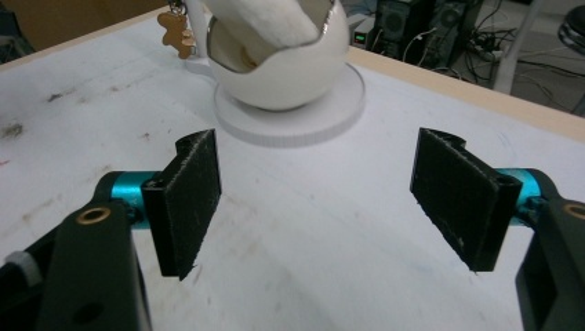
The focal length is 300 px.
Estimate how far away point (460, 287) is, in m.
0.188
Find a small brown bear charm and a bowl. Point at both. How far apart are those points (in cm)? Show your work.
Small brown bear charm: at (177, 37), depth ~ 37.4 cm
Bowl: at (276, 84), depth ~ 25.0 cm
Difference across the image ~ 16.0 cm
Depth difference = 37.4 - 25.0 = 12.4 cm
Total distance = sqrt(difference across the image**2 + depth difference**2) = sqrt(16.0**2 + 12.4**2) = 20.2 cm
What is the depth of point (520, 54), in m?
1.567
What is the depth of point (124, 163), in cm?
28.3
